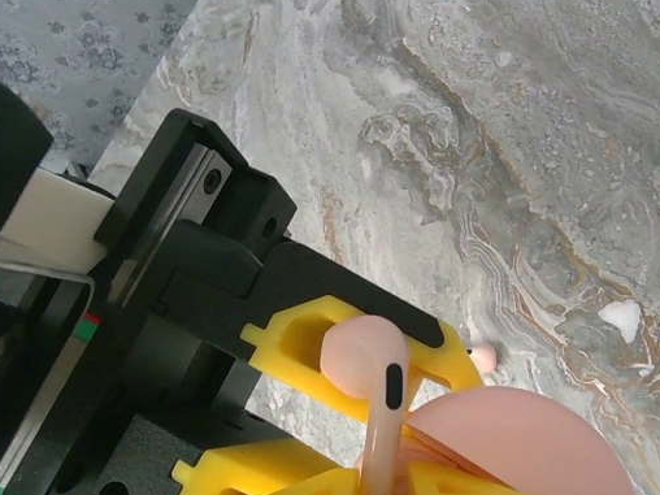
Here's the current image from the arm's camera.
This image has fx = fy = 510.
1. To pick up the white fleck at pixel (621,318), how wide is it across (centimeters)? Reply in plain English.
The real width of the white fleck at pixel (621,318) is roughly 2 cm.
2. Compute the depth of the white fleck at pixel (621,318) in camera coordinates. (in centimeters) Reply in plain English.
The white fleck at pixel (621,318) has a depth from the camera of 26 cm.
